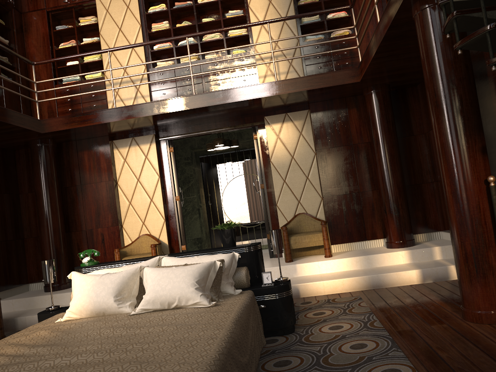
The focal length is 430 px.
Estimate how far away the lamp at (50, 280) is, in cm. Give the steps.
Opposite edges: (48, 259), (53, 310)
True size ≈ 40.4 cm
Size in pixels = √((53 − 48)² + (310 − 259)²) = 51 px
Depth = focal length × true size / size in pixels = 430 × 40.4 / 51 = 340.6 cm
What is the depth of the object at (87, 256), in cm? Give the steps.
Opposite edges: (77, 255), (100, 255)
True size ≈ 18.8 cm
Size in pixels = 100 − 77 = 23 px
Depth = focal length × true size / size in pixels = 430 × 18.8 / 23 = 351.5 cm
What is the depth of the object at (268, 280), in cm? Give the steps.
Opposite edges: (267, 271), (267, 286)
True size ≈ 10.8 cm
Size in pixels = 286 − 271 = 15 px
Depth = focal length × true size / size in pixels = 430 × 10.8 / 15 = 309.6 cm
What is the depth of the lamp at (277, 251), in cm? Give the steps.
Opposite edges: (275, 229), (282, 282)
True size ≈ 40.1 cm
Size in pixels = √((282 − 275)² + (282 − 229)²) = 53 px
Depth = focal length × true size / size in pixels = 430 × 40.1 / 53 = 325.3 cm
